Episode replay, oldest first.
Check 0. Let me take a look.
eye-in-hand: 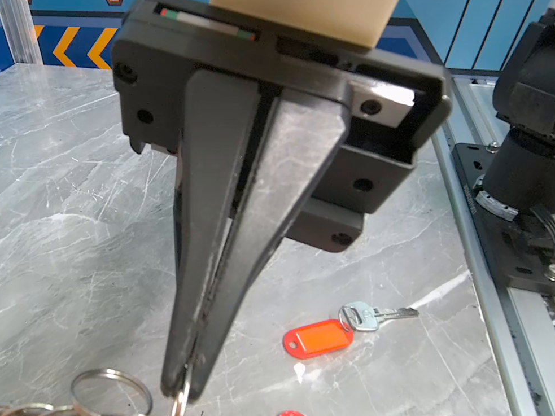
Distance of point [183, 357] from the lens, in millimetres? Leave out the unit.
88
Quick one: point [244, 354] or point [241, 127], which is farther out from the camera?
point [244, 354]
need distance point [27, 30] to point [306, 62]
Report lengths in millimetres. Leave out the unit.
795
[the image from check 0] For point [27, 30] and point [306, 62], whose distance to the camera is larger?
point [27, 30]
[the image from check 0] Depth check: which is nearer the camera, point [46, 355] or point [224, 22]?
point [224, 22]
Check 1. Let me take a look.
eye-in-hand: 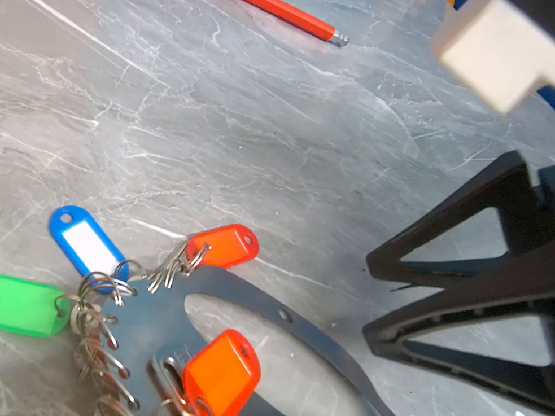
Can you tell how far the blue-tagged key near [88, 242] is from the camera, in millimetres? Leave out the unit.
167
